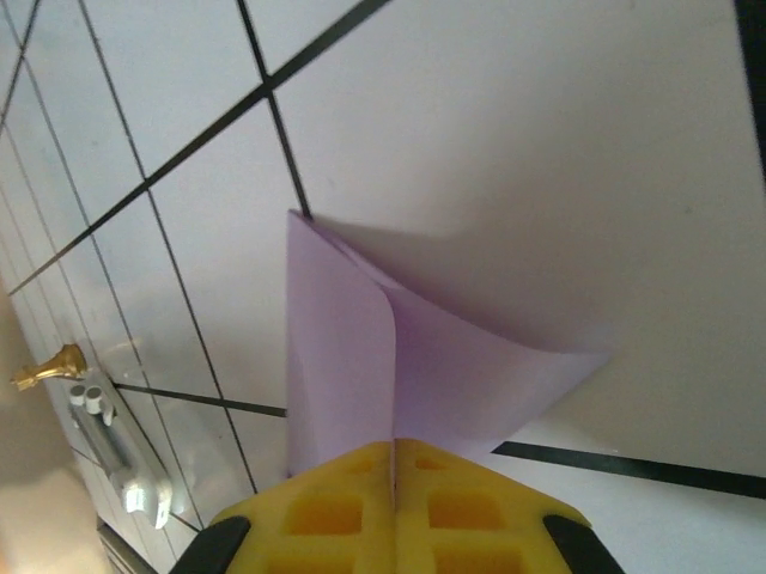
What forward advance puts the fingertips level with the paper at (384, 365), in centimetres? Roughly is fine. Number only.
3
